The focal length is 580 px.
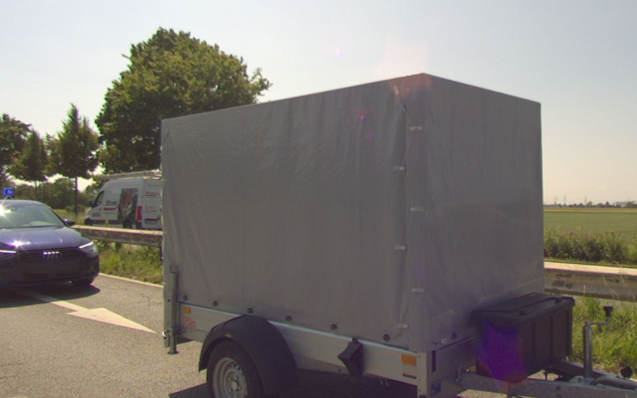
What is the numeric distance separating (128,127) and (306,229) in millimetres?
33952

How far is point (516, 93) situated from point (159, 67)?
32.5 meters

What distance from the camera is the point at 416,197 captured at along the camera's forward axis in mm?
2836

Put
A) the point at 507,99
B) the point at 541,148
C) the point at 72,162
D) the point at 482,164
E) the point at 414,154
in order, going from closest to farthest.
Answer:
the point at 414,154
the point at 482,164
the point at 507,99
the point at 541,148
the point at 72,162

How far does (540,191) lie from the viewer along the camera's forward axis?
144 inches

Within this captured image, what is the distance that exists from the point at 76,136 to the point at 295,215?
56.7 metres

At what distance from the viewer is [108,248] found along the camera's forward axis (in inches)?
573

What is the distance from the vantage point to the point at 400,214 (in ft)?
9.58

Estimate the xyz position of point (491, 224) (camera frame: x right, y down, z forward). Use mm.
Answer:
(992, 144, 3221)

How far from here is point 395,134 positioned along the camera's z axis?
2932mm

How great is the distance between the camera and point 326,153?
3312 mm

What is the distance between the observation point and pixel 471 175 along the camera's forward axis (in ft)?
10.1

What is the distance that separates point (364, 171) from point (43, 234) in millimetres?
7909

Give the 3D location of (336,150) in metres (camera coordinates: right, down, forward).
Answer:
(0.11, -0.27, 3.26)

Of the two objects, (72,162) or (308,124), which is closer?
(308,124)

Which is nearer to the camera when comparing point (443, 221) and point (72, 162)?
point (443, 221)

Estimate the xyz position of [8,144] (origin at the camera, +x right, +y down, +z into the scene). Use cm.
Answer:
(-3378, -597, 6767)

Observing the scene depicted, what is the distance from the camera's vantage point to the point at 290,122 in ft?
11.7

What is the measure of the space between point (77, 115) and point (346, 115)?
58324mm

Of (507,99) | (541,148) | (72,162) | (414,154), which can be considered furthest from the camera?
(72,162)

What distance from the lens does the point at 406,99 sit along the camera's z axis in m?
2.90

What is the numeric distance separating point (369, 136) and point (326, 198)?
1.53ft

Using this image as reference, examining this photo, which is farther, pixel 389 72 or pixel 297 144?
pixel 297 144
